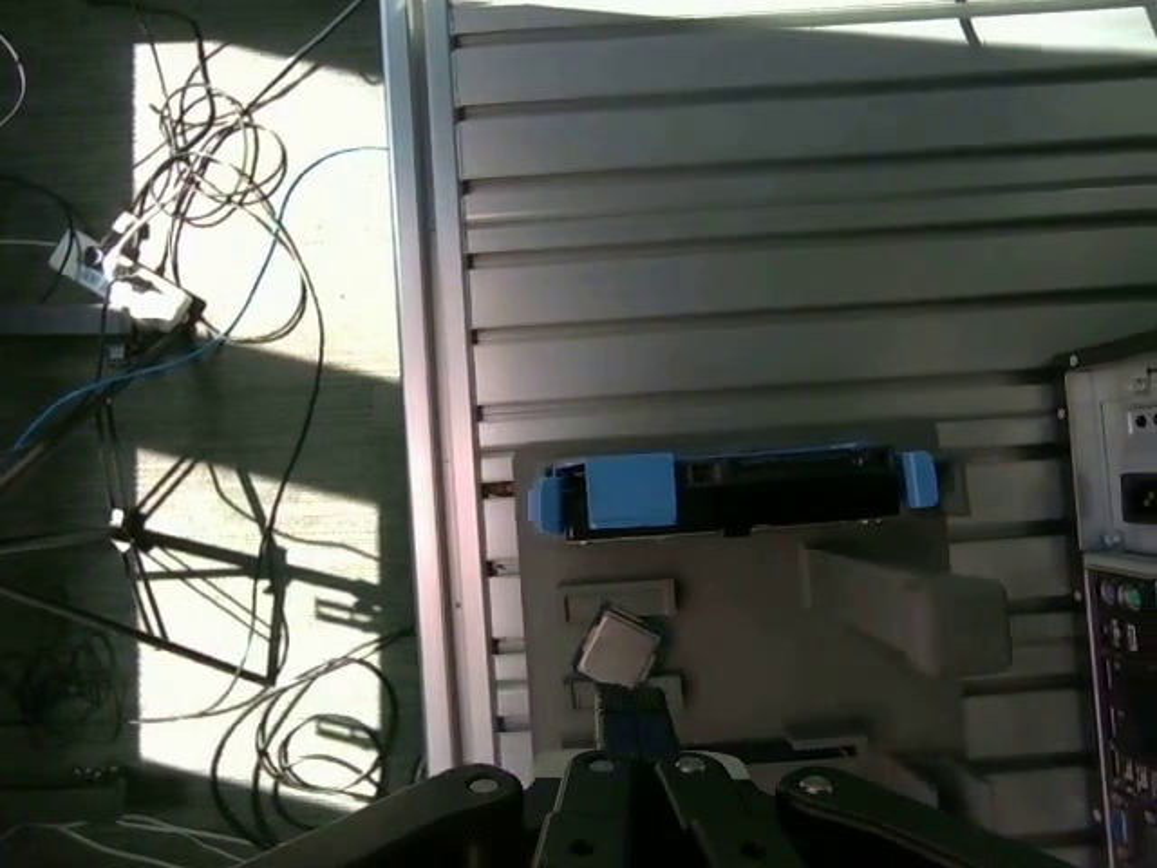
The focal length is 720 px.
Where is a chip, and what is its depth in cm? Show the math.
Pixel: (619, 644)
Edges: (585, 635), (652, 668)
Span in the image = √((652 − 585)² + (668 − 635)²) = 75 px
Real span ≈ 3.6 cm
Depth = focal length × real span / span in the image = 720 × 3.6 / 75 = 34.6 cm
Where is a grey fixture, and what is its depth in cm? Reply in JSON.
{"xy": [886, 615], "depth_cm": 25.1}
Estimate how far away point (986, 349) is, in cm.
37.2
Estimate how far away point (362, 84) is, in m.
1.22
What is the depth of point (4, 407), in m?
1.17
